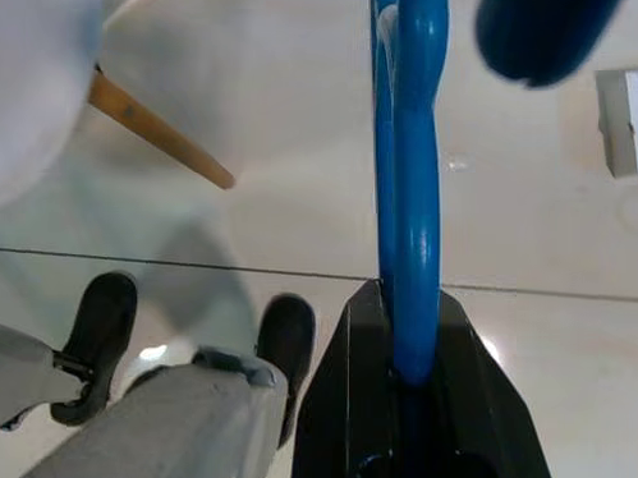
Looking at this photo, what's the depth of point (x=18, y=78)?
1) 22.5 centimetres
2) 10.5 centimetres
1
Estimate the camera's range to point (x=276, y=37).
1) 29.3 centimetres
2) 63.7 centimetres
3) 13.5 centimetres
2
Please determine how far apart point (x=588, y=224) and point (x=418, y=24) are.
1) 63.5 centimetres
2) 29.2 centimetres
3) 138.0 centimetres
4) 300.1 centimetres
1
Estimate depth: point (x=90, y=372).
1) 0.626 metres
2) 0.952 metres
1
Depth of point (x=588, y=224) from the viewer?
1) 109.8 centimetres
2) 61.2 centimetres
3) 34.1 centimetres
2
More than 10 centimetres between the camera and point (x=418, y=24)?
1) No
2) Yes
1
